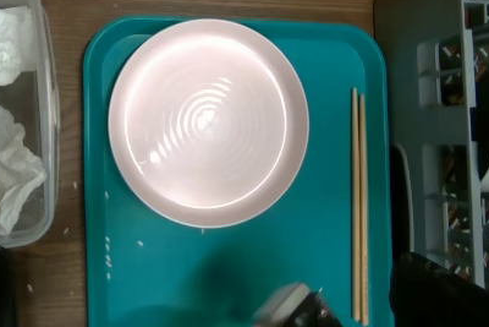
Quick check: is the larger pale plate at (208, 105) too wide for fingers that open to 30 cm? Return a boolean. -> false
On screen, must the teal tray at (181, 290) move down or up to reach the larger pale plate at (208, 105)? -> up
